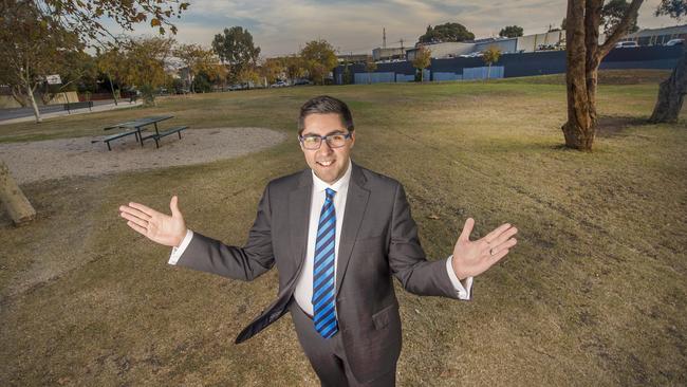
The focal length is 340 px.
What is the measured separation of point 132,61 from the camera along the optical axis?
6.50 m

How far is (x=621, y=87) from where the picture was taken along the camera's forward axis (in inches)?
1056

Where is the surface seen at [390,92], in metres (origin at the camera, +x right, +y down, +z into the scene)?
(4.58, -9.84, 33.09)

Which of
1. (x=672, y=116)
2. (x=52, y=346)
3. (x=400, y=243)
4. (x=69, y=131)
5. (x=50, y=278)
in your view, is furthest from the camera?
(x=69, y=131)

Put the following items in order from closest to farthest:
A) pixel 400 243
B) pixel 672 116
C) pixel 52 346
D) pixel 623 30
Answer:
pixel 400 243 → pixel 52 346 → pixel 623 30 → pixel 672 116

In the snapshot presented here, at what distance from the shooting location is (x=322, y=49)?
64.2 meters

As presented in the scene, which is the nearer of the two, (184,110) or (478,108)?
(478,108)

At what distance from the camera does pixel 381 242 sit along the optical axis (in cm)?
205

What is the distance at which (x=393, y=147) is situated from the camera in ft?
36.7

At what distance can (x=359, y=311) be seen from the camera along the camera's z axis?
2.07 meters

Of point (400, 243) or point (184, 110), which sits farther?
point (184, 110)

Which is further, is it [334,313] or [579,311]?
[579,311]

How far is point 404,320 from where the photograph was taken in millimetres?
3789

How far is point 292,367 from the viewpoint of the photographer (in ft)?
10.7

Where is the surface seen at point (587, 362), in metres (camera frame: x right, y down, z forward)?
(2.27, 1.57, 3.16)

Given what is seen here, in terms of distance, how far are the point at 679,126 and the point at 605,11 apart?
7788 cm

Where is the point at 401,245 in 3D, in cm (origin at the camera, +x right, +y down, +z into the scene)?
(36, 32, 210)

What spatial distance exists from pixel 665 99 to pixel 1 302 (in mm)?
18866

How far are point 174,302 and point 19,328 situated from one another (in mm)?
1706

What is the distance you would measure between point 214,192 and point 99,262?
2933 mm

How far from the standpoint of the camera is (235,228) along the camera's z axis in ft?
20.0

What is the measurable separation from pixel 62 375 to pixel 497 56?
52.9 metres

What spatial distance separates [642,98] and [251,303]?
25.1 meters
